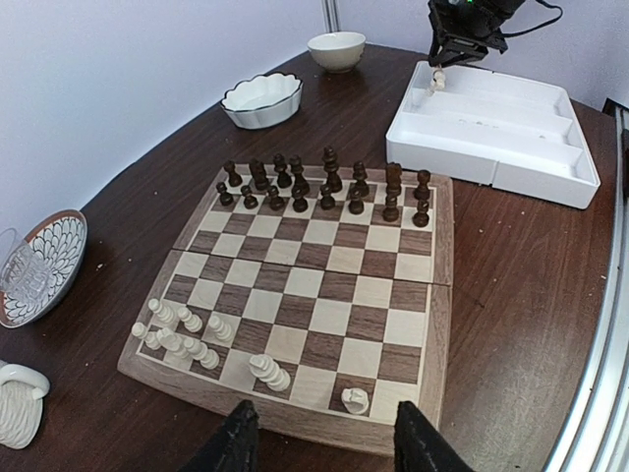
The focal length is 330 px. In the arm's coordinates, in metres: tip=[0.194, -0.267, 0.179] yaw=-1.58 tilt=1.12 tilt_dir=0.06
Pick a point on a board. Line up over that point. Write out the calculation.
Board: pixel (335, 292)
Spot straight below the gripper: (356, 450)
Error right in the picture ≈ -0.013 m
Error up in the picture ≈ 0.130 m
Picture right, in the arm's axes = (cos(yaw), sin(yaw)) = (cos(-1.58), sin(-1.58)) = (-0.009, -1.000)
Picture up, in the arm's axes = (-sin(yaw), cos(yaw)) = (1.000, -0.009)
Move = error right · picture right + error up · picture up = -0.013 · (-0.009, -1.000) + 0.130 · (1.000, -0.009) = (0.130, 0.012) m
New position = tip + move = (0.194, -0.267) + (0.130, 0.012) = (0.324, -0.255) m
Length of the move = √(0.130² + 0.012²) = 0.131 m
Already lined up (within 0.02 m)? 0.131 ≥ 0.02, so no
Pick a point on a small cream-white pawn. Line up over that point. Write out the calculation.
Small cream-white pawn: pixel (200, 351)
Spot straight below the gripper: (356, 450)
Error right in the picture ≈ -0.114 m
Error up in the picture ≈ 0.066 m
Picture right, in the arm's axes = (cos(yaw), sin(yaw)) = (cos(-1.58), sin(-1.58)) = (-0.009, -1.000)
Picture up, in the arm's axes = (-sin(yaw), cos(yaw)) = (1.000, -0.009)
Move = error right · picture right + error up · picture up = -0.114 · (-0.009, -1.000) + 0.066 · (1.000, -0.009) = (0.067, 0.113) m
New position = tip + move = (0.194, -0.267) + (0.067, 0.113) = (0.261, -0.154) m
Length of the move = √(0.067² + 0.113²) = 0.131 m
Already lined up (within 0.02 m)? 0.131 ≥ 0.02, so no
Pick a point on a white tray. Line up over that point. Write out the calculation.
White tray: pixel (503, 132)
Spot straight below the gripper: (356, 450)
Error right in the picture ≈ 0.216 m
Error up in the picture ≈ 0.339 m
Picture right, in the arm's axes = (cos(yaw), sin(yaw)) = (cos(-1.58), sin(-1.58)) = (-0.009, -1.000)
Picture up, in the arm's axes = (-sin(yaw), cos(yaw)) = (1.000, -0.009)
Move = error right · picture right + error up · picture up = 0.216 · (-0.009, -1.000) + 0.339 · (1.000, -0.009) = (0.337, -0.219) m
New position = tip + move = (0.194, -0.267) + (0.337, -0.219) = (0.531, -0.486) m
Length of the move = √(0.337² + (-0.219)²) = 0.402 m
Already lined up (within 0.02 m)? 0.402 ≥ 0.02, so no
